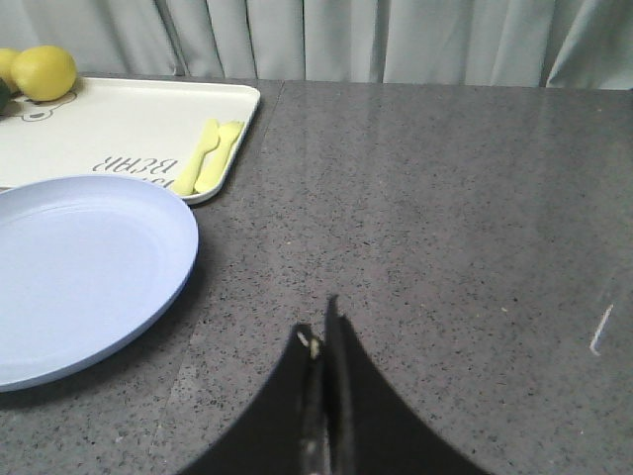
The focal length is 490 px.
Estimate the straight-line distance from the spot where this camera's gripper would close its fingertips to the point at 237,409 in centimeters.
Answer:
21.0

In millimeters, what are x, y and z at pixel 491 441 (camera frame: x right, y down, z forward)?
(104, 126, 287)

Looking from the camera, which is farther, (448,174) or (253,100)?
(253,100)

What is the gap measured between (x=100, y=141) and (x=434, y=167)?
1.242ft

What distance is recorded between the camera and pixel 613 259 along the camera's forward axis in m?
0.409

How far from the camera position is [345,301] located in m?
0.373

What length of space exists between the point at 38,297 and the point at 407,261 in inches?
11.50

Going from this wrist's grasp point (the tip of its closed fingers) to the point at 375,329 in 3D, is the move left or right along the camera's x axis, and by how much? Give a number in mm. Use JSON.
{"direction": "right", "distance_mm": 42}

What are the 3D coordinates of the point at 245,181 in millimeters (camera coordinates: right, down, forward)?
(-70, -46, 503)

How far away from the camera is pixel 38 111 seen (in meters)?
0.621

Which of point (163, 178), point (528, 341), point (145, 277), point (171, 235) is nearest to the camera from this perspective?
point (528, 341)

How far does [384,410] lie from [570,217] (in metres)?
0.442

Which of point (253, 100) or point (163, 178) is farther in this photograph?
point (253, 100)

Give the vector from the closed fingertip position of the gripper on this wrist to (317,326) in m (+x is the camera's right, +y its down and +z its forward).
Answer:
(0.000, 0.041, 0.238)

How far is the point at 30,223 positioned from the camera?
43.7 centimetres

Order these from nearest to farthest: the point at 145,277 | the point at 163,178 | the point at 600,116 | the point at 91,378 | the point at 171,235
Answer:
the point at 91,378 → the point at 145,277 → the point at 171,235 → the point at 163,178 → the point at 600,116

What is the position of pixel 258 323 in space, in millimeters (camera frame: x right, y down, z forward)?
(-40, 71, 357)

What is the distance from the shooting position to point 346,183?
50.0 cm

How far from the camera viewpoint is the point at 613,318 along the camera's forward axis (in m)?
0.360

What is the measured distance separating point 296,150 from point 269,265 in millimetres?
190

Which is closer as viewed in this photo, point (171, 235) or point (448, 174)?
point (171, 235)

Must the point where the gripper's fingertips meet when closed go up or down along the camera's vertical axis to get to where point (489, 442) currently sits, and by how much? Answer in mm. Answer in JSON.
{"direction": "down", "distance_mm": 94}

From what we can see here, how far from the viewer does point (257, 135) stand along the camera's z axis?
0.581m

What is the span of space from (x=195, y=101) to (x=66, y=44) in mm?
241

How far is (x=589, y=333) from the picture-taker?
0.348 meters

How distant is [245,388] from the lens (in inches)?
12.37

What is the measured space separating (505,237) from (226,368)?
0.264 m
